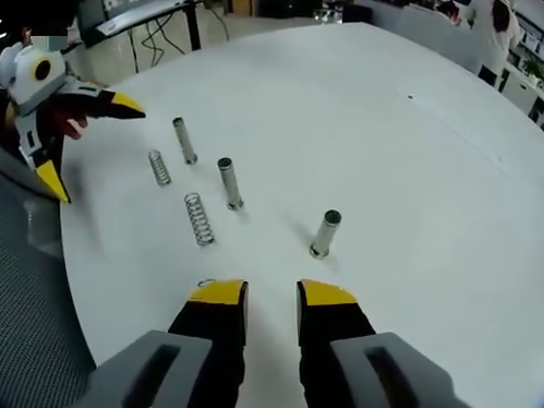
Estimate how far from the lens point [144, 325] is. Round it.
Around 15 cm
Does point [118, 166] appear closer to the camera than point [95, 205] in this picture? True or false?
False
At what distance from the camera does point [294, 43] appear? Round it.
Around 52 cm
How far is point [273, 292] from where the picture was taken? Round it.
Around 17 cm
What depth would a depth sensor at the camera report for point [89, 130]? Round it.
Around 31 cm
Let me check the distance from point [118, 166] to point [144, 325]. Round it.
Around 21 cm
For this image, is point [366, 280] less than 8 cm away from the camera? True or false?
False
